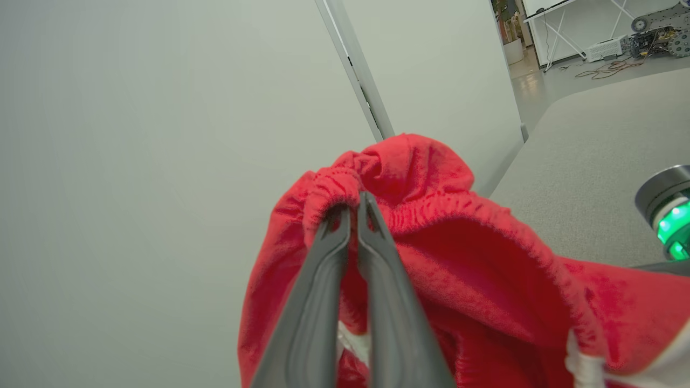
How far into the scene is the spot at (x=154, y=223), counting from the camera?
Around 0.41 metres
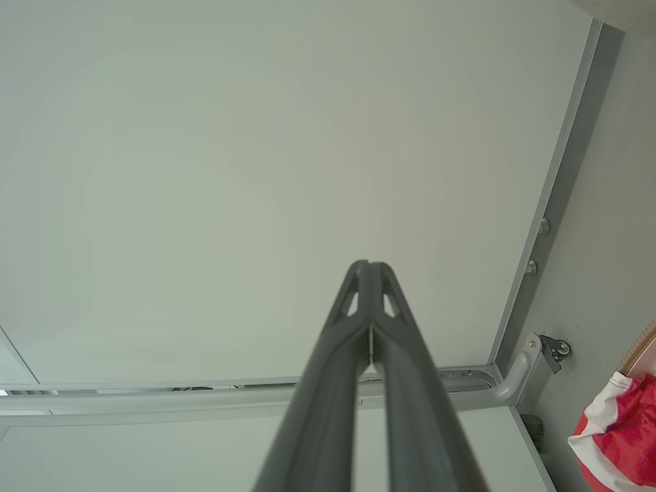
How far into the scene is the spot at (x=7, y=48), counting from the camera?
Around 0.52 metres
